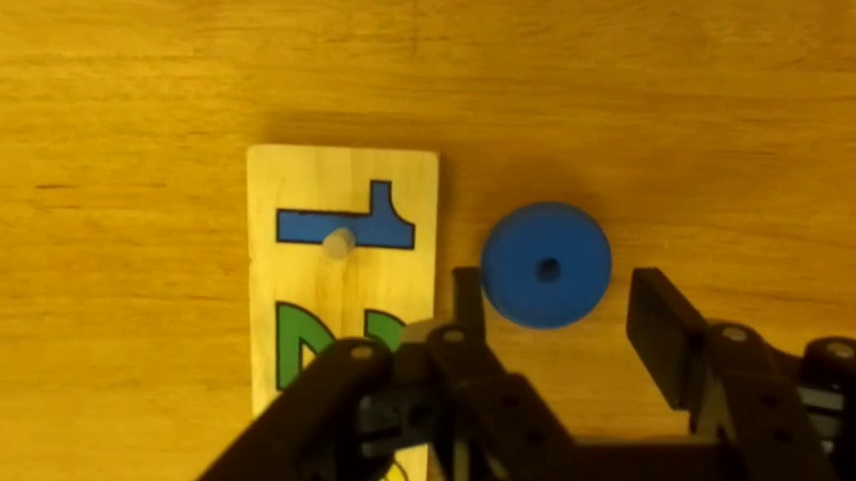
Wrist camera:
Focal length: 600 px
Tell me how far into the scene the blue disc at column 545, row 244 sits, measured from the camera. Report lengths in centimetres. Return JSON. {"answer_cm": 16.7}
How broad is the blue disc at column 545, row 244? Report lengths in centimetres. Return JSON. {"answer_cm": 3.7}
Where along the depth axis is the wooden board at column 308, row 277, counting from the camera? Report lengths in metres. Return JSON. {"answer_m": 0.177}
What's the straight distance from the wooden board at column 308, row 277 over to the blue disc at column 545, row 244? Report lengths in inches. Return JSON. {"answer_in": 2.8}
